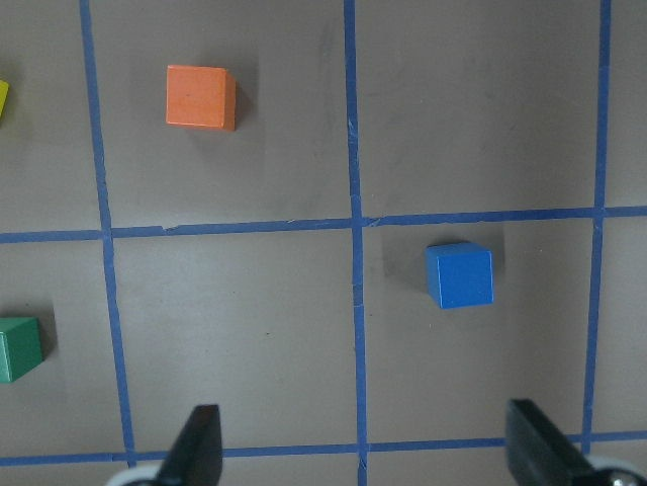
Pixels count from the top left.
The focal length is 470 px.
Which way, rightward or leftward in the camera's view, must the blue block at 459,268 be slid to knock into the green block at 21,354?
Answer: leftward
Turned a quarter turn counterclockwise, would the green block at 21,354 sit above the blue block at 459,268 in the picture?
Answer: no
